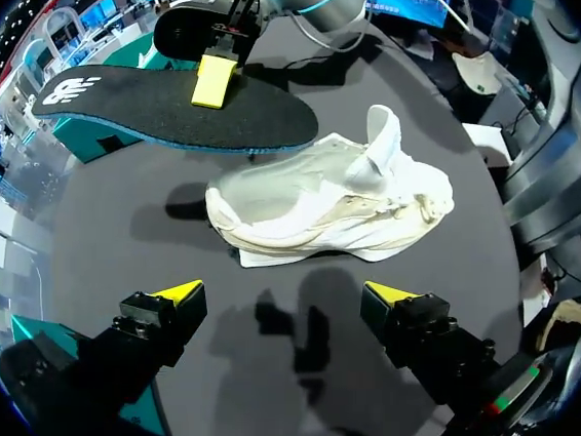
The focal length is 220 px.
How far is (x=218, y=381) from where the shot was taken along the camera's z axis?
20.2 centimetres

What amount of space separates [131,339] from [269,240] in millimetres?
140

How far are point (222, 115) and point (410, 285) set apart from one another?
269mm

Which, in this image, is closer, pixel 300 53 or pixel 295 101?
pixel 295 101

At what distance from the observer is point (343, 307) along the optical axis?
232 millimetres

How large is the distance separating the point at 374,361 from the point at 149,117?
314 millimetres

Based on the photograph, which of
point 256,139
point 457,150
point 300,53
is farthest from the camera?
point 300,53

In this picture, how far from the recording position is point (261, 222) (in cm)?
19.6

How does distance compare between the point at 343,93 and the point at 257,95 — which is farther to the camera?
the point at 343,93

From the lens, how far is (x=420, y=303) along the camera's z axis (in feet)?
0.237

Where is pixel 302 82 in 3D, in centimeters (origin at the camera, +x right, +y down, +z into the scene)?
(2.3, -27.2, 37.6)

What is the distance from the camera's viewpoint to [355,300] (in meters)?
0.234

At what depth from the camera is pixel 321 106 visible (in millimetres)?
346

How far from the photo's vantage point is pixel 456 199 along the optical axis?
26.7 centimetres

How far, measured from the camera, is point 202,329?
0.749 ft

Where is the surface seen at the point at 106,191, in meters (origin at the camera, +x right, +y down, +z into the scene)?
(-0.368, -0.047, 0.315)

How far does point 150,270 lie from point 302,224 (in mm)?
235

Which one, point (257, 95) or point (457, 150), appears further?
point (457, 150)

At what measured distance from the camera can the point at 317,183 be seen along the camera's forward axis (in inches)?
9.05

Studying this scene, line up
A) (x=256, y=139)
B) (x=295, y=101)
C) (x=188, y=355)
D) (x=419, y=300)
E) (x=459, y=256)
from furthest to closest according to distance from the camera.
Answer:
(x=459, y=256) → (x=188, y=355) → (x=295, y=101) → (x=256, y=139) → (x=419, y=300)

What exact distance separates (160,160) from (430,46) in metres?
3.386

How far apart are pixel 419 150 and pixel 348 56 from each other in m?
0.317

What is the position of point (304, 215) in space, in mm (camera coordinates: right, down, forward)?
(12, -2, 182)
